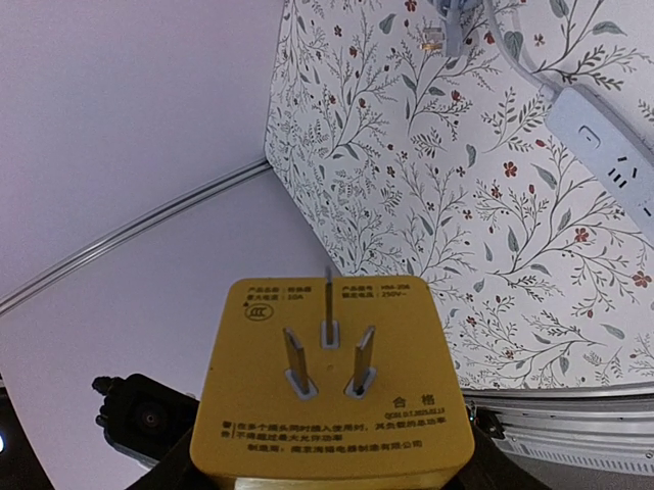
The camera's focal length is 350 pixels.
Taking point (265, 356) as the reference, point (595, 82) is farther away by 4.4 inches.
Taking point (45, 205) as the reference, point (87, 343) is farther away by 6.3 inches.
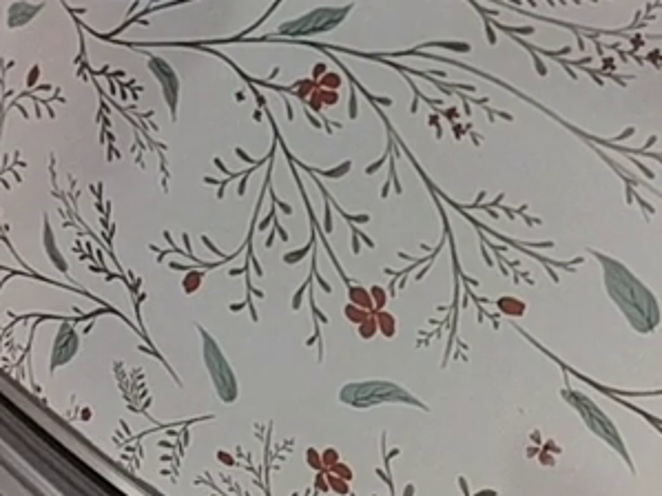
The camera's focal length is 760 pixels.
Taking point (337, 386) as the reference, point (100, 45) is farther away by 1.8 inches.
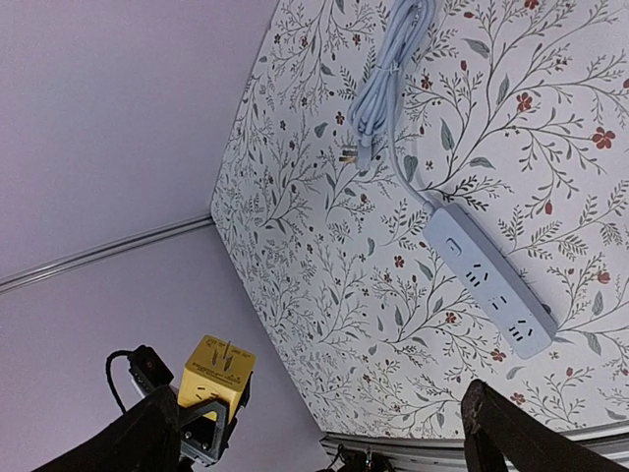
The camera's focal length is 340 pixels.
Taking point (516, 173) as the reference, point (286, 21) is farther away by 7.3 inches.
